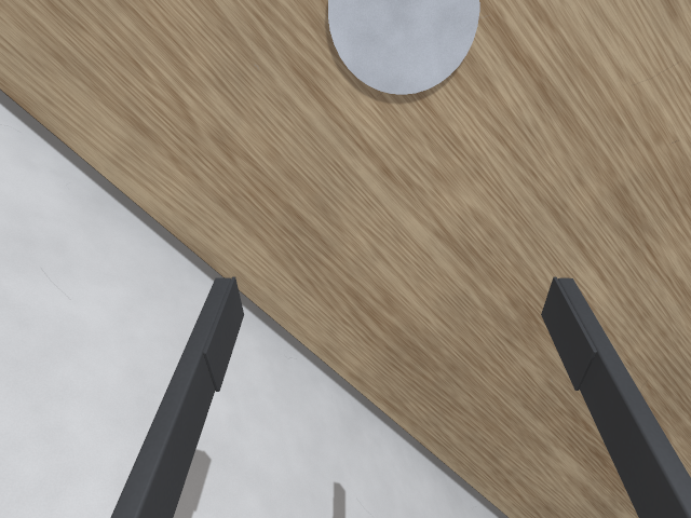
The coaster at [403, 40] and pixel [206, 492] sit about 31.2 cm from each other.
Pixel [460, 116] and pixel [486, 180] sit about 5.4 cm from each other.
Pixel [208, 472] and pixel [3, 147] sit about 26.4 cm from each other.
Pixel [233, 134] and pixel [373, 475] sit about 31.2 cm from each other.
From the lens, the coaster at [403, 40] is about 29.4 cm away.
